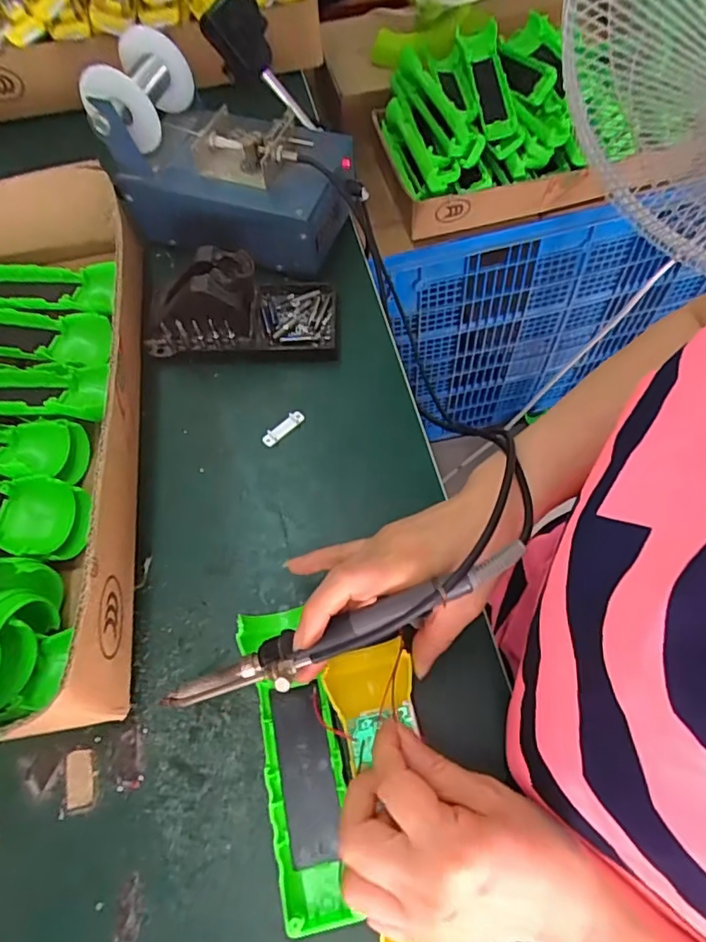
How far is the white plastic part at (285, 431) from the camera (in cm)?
42.6
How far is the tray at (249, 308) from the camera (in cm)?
44.3
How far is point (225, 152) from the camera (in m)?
0.410
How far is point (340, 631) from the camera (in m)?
0.263
